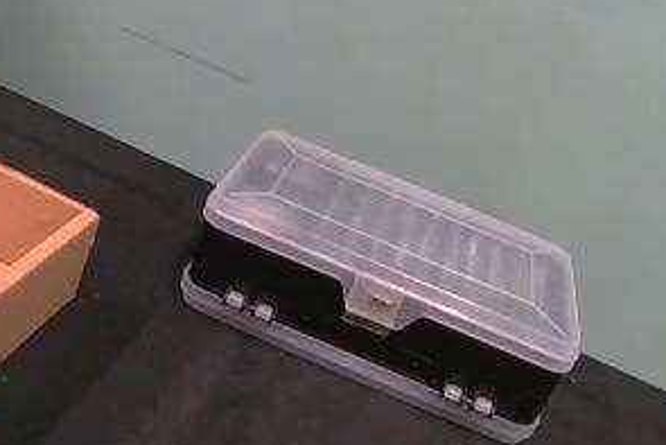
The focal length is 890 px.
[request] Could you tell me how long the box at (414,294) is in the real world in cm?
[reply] Looks like 15.2 centimeters.
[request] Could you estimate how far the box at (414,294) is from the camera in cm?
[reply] About 34.2 centimeters.
